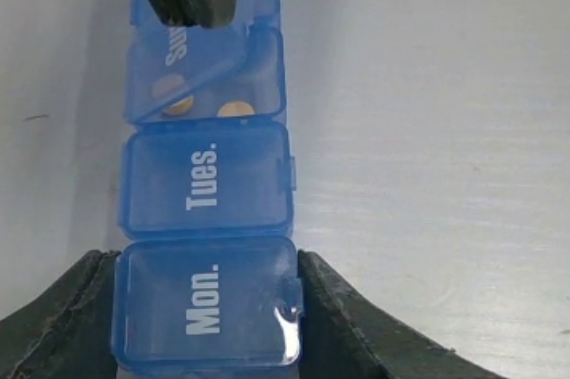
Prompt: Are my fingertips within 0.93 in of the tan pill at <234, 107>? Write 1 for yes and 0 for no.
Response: 0

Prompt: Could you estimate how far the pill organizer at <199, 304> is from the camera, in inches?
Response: Roughly 5.1 in.

